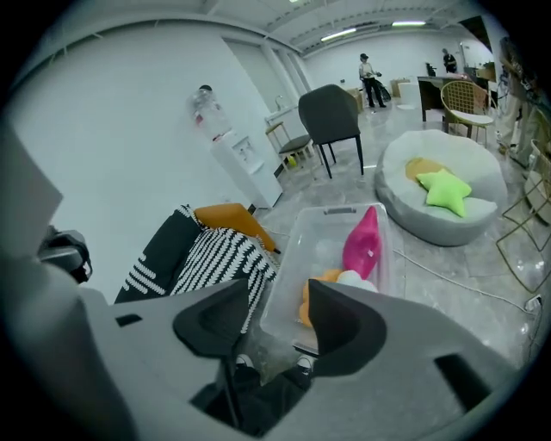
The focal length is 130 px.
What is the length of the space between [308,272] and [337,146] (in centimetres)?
181.9

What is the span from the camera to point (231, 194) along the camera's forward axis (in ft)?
4.336

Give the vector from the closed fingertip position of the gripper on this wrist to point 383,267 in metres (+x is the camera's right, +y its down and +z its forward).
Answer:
(0.404, 0.135, 0.279)

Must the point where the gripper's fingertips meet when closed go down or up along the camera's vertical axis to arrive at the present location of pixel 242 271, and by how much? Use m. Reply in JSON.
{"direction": "down", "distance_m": 0.218}

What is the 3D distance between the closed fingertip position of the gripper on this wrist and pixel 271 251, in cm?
69.2

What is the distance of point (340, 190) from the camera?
1.102 m

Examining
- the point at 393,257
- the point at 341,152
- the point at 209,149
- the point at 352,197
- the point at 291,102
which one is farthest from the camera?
the point at 291,102

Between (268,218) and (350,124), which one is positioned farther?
(268,218)

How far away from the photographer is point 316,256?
2.668 ft

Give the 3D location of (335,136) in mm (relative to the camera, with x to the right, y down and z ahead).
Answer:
(459, -629, 872)

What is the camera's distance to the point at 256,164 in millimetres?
1201

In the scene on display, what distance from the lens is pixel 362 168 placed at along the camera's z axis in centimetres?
103.7

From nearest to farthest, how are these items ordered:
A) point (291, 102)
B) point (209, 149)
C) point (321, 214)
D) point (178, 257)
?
point (321, 214)
point (178, 257)
point (209, 149)
point (291, 102)

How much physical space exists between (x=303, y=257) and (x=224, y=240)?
0.470 meters

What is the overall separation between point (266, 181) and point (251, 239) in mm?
816

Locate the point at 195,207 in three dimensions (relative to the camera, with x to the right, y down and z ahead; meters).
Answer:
(-0.718, -0.086, 1.032)

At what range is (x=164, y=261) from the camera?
0.747 metres

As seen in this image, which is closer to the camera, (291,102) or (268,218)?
(268,218)

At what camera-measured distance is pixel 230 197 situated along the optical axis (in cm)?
131.2

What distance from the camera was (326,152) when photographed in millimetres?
1713

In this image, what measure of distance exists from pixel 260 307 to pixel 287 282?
0.357m

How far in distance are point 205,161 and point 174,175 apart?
0.321m

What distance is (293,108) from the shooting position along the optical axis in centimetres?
143.8

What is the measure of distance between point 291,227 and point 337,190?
0.546 metres

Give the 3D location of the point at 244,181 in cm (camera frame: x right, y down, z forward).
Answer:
(-31.6, -35.5, 124.9)

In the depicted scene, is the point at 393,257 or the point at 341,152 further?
the point at 341,152

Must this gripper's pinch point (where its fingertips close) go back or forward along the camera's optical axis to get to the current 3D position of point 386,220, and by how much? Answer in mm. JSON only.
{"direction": "forward", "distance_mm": 341}
